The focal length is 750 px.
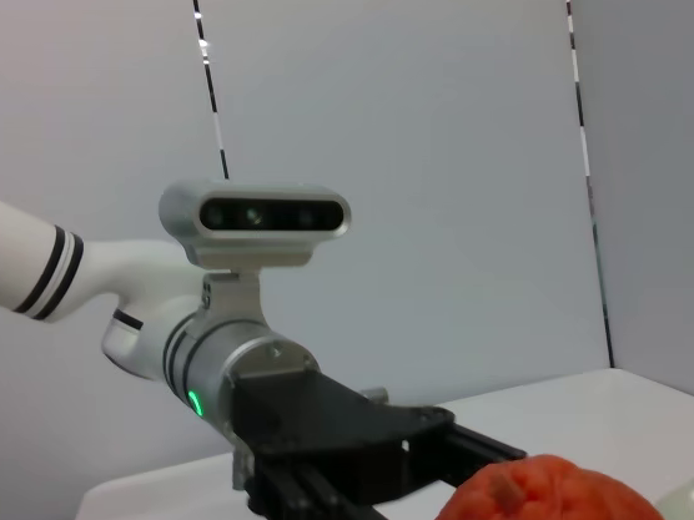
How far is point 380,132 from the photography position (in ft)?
2.650

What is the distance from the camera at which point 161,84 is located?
0.766 metres

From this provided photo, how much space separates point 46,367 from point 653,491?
1.881 feet

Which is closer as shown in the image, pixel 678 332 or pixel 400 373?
pixel 678 332

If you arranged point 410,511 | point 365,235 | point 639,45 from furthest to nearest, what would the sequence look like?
point 365,235 > point 639,45 > point 410,511

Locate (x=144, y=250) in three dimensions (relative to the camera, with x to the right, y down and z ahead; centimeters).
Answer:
(-12.8, -0.6, 48.2)

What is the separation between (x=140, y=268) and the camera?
1.547 feet

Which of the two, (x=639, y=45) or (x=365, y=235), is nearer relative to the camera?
(x=639, y=45)

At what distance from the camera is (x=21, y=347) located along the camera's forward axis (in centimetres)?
76.6

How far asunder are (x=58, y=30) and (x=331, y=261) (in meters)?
0.352

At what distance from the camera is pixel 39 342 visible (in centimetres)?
77.1

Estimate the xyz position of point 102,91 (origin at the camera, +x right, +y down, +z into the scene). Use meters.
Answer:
(-0.240, -0.166, 0.758)

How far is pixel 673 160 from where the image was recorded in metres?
0.702

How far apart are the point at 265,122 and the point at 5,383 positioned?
1.199 ft

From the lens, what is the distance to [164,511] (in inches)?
26.48

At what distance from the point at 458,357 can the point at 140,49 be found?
46.9 cm

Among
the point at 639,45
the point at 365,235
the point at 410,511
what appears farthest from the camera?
the point at 365,235

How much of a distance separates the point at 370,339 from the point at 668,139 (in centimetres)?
36.7

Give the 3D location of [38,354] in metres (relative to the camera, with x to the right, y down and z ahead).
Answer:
(-0.307, 0.095, 0.771)

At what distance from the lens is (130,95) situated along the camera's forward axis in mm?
762

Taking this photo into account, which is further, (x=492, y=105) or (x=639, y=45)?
(x=492, y=105)

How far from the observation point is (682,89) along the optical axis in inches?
26.47

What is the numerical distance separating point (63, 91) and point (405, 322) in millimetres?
423
